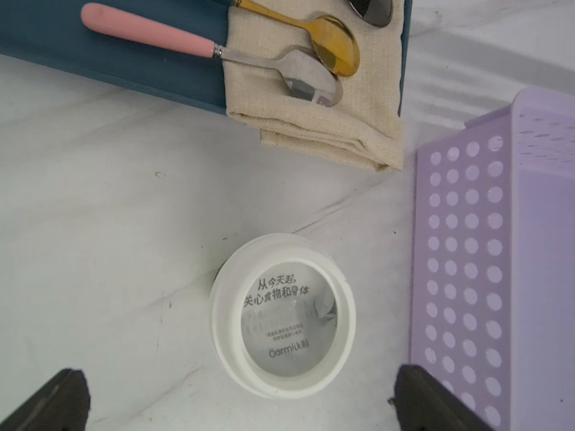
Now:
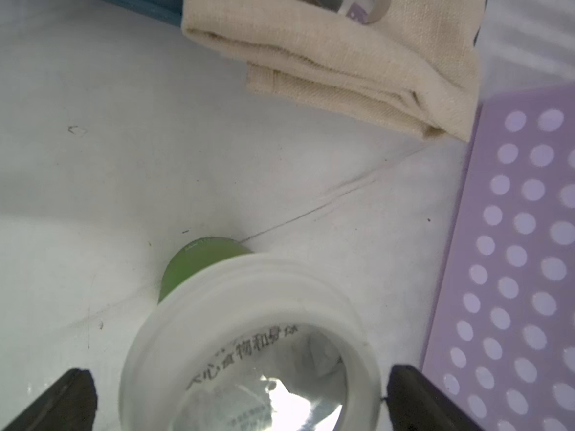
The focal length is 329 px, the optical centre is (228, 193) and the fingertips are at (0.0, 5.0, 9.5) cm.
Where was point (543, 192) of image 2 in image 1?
[457, 198]
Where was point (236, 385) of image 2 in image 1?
[271, 313]
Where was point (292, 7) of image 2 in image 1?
[283, 99]
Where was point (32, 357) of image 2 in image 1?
[125, 325]
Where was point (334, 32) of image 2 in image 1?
[307, 110]
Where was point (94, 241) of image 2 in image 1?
[167, 244]
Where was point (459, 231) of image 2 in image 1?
[417, 238]
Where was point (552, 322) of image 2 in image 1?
[477, 281]
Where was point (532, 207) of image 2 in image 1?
[454, 209]
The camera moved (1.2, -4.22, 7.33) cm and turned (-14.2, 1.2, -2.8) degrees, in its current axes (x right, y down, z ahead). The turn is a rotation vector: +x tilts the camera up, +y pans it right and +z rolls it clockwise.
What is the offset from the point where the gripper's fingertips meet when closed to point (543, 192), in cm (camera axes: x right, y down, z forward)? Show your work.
In image 1: (457, 198)
Lens distortion: small
With the camera's turn undone = (457, 198) rotated by (14.2, -1.2, 2.8) degrees = (453, 127)
Parallax in x = 453 - 543 = -90 px
Pixels from centre = 453 - 228 = 225 px
Depth = (focal length * move right - pixels from centre * move ahead) / parallax = (329 * 1.2 - 225 * 7.33) / (-90) = (394.8 - 1649.25) / (-90) = -1254.45 / (-90) = 13.9 cm
Right of the camera = (x - centre x) * depth / focal length = (543 - 228) * 13.9 / 329 = 13.3 cm
Down from the camera = (y - centre y) * depth / focal length = (192 - 193) * 13.9 / 329 = 0.0 cm
From the fingertips = (right, down, depth) - fingertips = (13.3, 0.0, 13.9) - (0.0, 5.0, 9.5) = (13.3, -5.0, 4.4) cm
Between the fingers? no
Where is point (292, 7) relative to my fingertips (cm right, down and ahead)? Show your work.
In image 1: (283, 99)
Lens distortion: small
With the camera's turn undone = (283, 99) rotated by (14.2, -1.2, 2.8) degrees = (289, 6)
Parallax in x = 289 - 292 = -3 px, too small to triangulate
Depth by eye ~ 10.9 cm
Right of the camera ~ 2.1 cm
Down from the camera ~ -5.8 cm
From the fingertips = (right, down, depth) - fingertips = (2.1, -5.8, 10.9) - (0.0, 5.0, 9.5) = (2.1, -10.8, 1.4) cm
Between the fingers? no
